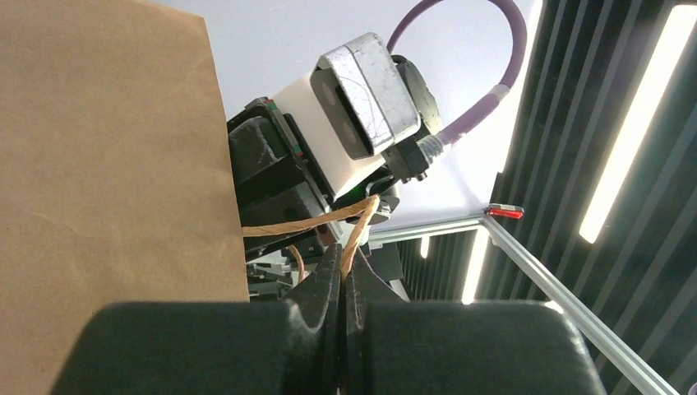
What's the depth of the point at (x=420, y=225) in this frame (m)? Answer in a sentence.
In this image, the depth of the point at (x=420, y=225) is roughly 1.012 m.
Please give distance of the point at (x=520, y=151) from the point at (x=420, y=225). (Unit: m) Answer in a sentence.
The vector from the point at (x=520, y=151) to the point at (x=420, y=225) has a length of 1.995 m.
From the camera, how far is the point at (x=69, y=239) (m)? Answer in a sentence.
From the viewpoint of this photo, the point at (x=69, y=239) is 0.124 m away.
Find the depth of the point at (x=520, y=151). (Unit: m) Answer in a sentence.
Measured from the camera, the point at (x=520, y=151) is 2.633 m away.
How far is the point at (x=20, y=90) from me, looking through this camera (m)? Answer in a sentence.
The depth of the point at (x=20, y=90) is 0.121 m.
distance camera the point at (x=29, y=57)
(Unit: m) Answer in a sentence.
The z-distance from the camera to the point at (x=29, y=57) is 0.124 m.
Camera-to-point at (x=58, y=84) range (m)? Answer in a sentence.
Along the camera's viewing axis, the point at (x=58, y=84) is 0.128 m out.
